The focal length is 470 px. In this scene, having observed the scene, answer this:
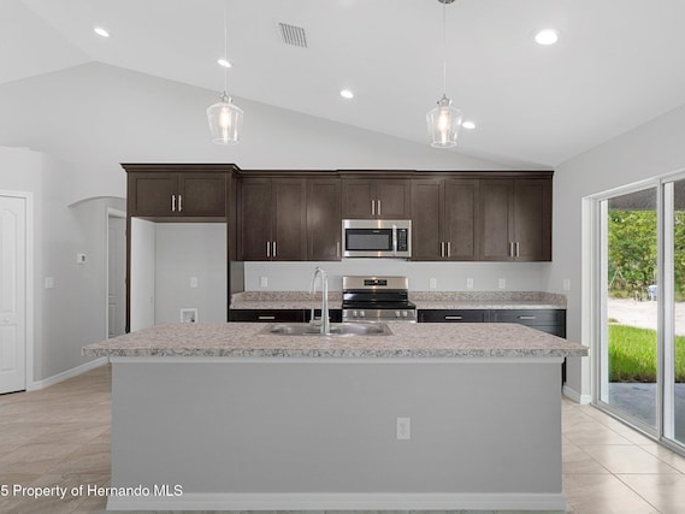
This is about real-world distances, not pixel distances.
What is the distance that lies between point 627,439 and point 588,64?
106 inches

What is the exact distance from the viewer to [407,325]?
3.06 metres

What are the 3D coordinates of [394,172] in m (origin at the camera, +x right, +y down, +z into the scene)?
(0.57, -0.92, 5.11)

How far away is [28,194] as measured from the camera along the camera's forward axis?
4829 millimetres

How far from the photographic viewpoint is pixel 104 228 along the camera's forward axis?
237 inches

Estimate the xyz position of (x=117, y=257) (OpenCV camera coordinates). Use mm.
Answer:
(-3303, 0, 6892)

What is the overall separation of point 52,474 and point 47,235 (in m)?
2.97

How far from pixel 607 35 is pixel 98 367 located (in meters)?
6.24

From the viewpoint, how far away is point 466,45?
2.92m

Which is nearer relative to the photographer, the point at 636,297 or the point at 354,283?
the point at 636,297

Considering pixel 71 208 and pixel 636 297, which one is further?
pixel 71 208

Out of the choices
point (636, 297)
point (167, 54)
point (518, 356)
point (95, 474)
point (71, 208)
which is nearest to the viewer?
point (518, 356)

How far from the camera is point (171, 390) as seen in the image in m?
2.49

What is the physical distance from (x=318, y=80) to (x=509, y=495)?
3.50 m

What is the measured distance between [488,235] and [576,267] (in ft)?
3.19

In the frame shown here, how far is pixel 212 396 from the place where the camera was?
249 cm

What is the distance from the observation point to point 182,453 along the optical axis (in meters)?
2.49

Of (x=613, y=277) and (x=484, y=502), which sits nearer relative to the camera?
(x=484, y=502)

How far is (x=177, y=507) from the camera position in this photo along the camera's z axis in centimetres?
247

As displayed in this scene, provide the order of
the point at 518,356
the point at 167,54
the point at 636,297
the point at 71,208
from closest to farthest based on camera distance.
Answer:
the point at 518,356 < the point at 636,297 < the point at 167,54 < the point at 71,208

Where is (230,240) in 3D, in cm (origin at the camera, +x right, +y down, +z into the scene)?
(-115, -17, 479)

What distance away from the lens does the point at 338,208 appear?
5.13 m

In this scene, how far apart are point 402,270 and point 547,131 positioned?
7.11 ft
